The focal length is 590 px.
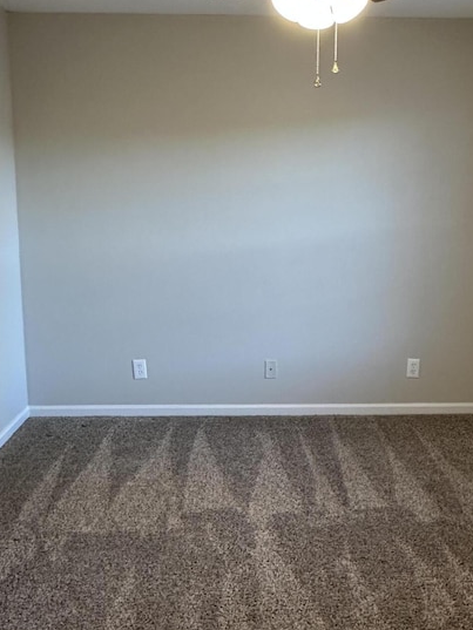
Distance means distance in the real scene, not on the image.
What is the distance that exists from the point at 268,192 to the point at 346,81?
2.66 feet

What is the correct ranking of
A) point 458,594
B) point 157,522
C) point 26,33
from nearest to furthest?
1. point 458,594
2. point 157,522
3. point 26,33

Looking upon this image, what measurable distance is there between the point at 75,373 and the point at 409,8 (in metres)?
2.96

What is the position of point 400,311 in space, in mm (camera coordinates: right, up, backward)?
(1057, 23, -3736)

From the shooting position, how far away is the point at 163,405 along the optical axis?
12.7ft

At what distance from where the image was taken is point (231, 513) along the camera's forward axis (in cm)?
275

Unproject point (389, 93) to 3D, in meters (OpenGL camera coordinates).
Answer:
(0.92, 1.34, -3.48)

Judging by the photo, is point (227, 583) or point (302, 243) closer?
point (227, 583)

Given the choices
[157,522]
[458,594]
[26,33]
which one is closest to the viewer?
[458,594]

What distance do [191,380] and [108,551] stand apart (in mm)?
1493

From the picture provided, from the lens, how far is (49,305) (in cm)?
377

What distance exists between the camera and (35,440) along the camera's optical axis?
3.56 m

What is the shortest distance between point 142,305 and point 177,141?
1039 mm

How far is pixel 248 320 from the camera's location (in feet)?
12.4

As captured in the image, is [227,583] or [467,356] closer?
[227,583]

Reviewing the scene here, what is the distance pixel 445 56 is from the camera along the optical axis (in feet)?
11.3

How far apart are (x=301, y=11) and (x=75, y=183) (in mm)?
2052

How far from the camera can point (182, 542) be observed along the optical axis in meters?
2.54

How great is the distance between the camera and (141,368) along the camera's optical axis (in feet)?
12.6

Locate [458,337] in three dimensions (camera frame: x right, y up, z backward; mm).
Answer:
(1440, -144, -3760)

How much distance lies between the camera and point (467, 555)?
2.39 metres

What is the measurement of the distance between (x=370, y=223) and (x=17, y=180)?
218cm

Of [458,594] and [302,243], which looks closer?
[458,594]
